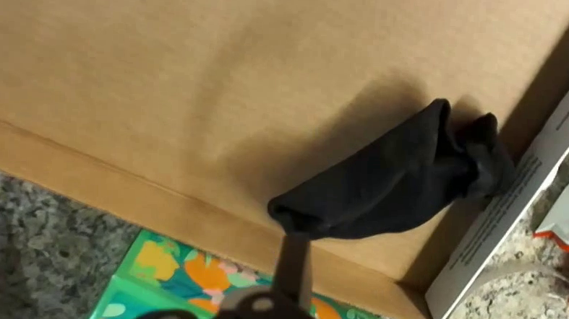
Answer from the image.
The estimated depth of the limp black fabric sock from the camera is 32.4 cm.
From one end to the other, the limp black fabric sock is roughly 14.7 cm.
